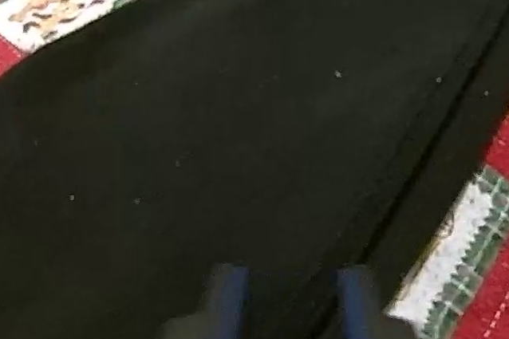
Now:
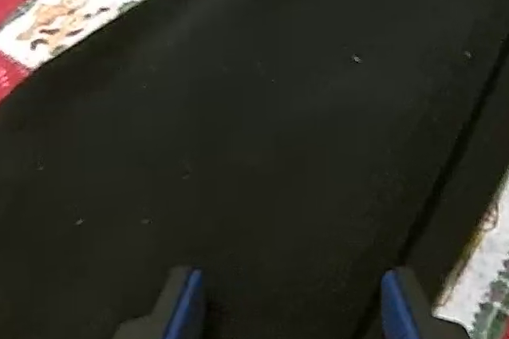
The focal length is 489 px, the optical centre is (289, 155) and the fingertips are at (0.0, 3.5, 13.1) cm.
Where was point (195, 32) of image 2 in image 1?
[191, 34]
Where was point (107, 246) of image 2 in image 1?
[99, 224]
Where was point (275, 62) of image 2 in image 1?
[264, 71]
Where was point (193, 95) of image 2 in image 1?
[187, 93]
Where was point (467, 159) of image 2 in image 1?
[428, 173]
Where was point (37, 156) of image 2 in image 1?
[32, 133]
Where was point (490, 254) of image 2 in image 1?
[444, 258]
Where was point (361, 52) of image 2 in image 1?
[343, 68]
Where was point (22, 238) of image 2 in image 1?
[16, 210]
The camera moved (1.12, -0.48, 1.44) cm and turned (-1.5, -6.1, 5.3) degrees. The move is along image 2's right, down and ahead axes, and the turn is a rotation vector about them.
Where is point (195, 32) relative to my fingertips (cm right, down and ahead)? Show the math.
In image 1: (191, 34)
Lens distortion: small
Without the rotation = (191, 34) rotated by (1.5, 6.1, -5.3) degrees = (233, 30)
Shift in x = 233 - 195 = 38 px
Pixels from centre = 233 - 289 = -56 px
Depth = (focal length × move right - pixels from centre × move ahead) / shift = (489 × 1.12 - (-56) × 1.44) / 38 = (547.68 - (-80.64)) / 38 = 628.32 / 38 = 16.5 cm
Right of the camera ≈ -3.3 cm
Down from the camera ≈ -4.3 cm
From the fingertips = (right, down, depth) - fingertips = (-3.3, -4.3, 16.5) - (0.0, 3.5, 13.1) = (-3.3, -7.8, 3.4) cm
Between the fingers? no
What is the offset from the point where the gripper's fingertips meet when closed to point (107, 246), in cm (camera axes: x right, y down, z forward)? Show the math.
In image 1: (99, 224)
Lens distortion: large, but it mostly cancels out here
Without the rotation = (99, 224) rotated by (1.5, 6.1, -5.3) degrees = (163, 223)
Shift in x = 163 - 107 = 56 px
Pixels from centre = 163 - 289 = -126 px
Depth = (focal length × move right - pixels from centre × move ahead) / shift = (489 × 1.12 - (-126) × 1.44) / 56 = (547.68 - (-181.44)) / 56 = 729.12 / 56 = 13.0 cm
Right of the camera ≈ -5.1 cm
Down from the camera ≈ 2.6 cm
From the fingertips = (right, down, depth) - fingertips = (-5.1, 2.6, 13.0) - (0.0, 3.5, 13.1) = (-5.1, -0.9, -0.1) cm
Between the fingers? no
